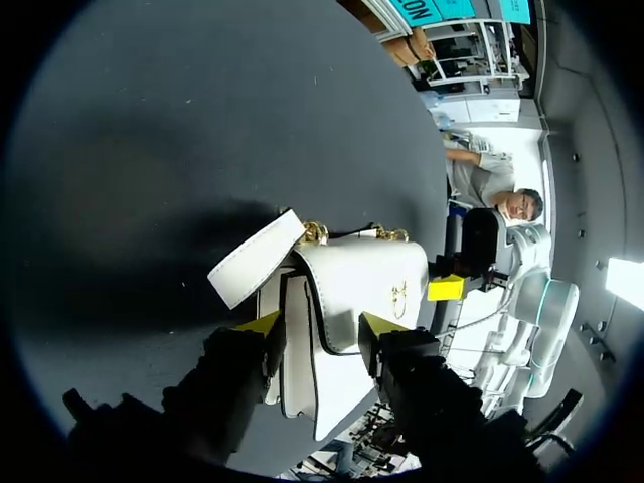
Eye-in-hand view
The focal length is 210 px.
How broad is the white strap at [237, 276] in millimeters? Number only. -> 18
The handbag at [325, 279] and the white strap at [237, 276]: distance in millimeters? Number only. -> 41
depth from camera for the handbag
Report lengths in millimeters. Number only. -> 101
